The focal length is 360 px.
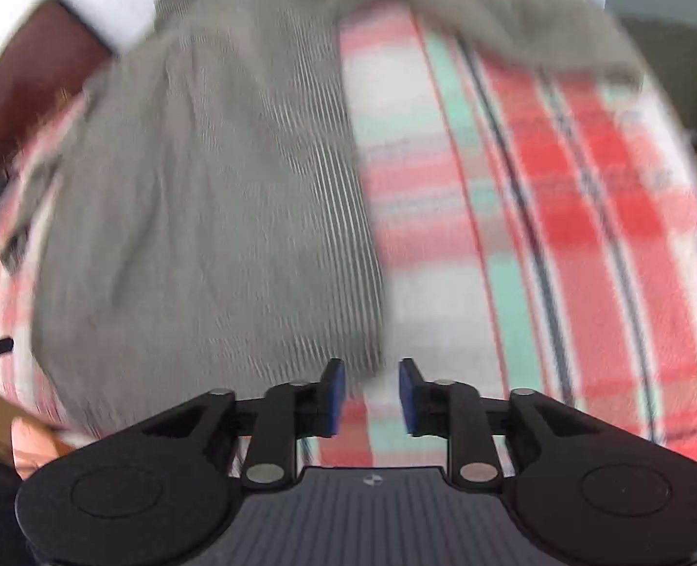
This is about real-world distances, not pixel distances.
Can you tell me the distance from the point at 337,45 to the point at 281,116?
0.089 metres

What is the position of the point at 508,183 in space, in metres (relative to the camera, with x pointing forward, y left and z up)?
(0.203, -0.098, 0.062)

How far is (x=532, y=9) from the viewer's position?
0.197 metres

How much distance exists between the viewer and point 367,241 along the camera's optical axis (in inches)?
8.70

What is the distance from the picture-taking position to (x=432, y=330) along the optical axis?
0.199m

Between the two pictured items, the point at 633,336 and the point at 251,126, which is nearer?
the point at 633,336

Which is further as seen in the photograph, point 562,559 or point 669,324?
point 669,324

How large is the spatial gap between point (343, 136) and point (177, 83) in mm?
260

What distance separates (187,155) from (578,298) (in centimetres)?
33.8

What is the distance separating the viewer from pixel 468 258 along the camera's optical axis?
201mm

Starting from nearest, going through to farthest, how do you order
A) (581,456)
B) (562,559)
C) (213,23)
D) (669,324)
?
(562,559) → (581,456) → (669,324) → (213,23)

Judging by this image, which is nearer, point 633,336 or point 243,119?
point 633,336

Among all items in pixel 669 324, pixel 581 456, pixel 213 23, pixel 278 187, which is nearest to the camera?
pixel 581 456

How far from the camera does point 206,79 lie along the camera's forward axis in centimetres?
32.7

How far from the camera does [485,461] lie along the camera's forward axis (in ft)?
0.193

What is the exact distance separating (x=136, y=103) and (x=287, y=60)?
0.236m

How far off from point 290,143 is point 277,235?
7.6 centimetres

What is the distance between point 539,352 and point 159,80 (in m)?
0.493

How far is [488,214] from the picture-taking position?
203mm

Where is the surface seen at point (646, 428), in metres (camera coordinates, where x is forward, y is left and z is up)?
(0.140, -0.167, -0.082)

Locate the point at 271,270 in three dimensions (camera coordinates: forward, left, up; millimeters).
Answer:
(237, 51, 8)

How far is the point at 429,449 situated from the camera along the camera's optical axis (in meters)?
0.187

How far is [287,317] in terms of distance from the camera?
0.226 m
